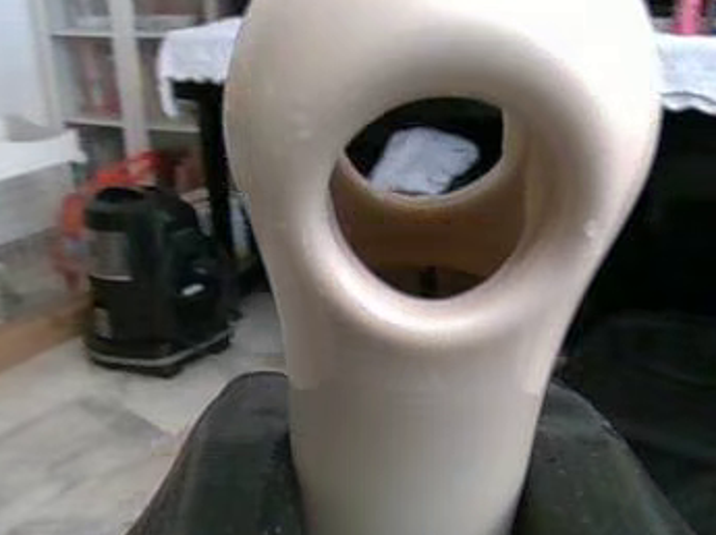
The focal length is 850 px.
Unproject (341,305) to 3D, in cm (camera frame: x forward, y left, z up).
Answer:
(5.9, 0.1, -0.3)

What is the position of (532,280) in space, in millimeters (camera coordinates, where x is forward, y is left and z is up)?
(61, -13, -1)

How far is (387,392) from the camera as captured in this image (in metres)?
0.062

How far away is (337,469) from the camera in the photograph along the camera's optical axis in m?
0.067

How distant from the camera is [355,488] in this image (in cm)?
6.7

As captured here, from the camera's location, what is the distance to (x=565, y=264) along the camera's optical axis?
0.060 metres

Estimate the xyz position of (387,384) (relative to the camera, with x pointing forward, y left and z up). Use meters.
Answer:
(0.061, -0.002, -0.009)

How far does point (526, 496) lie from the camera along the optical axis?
0.073 m

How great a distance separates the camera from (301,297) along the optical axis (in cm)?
6.1

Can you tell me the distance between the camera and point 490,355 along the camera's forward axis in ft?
0.200

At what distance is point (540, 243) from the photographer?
0.061 metres

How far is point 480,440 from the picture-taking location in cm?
6.4
